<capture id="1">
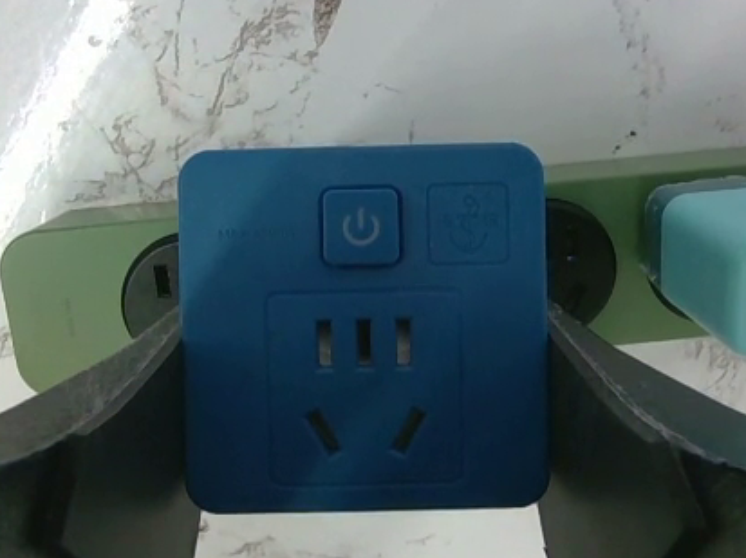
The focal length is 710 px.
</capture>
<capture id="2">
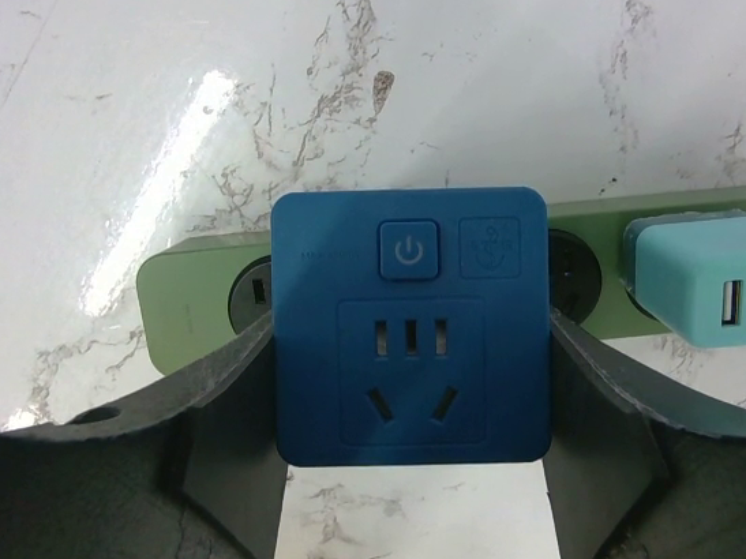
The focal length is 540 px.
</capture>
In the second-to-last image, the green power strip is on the left.
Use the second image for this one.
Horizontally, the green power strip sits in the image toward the left.
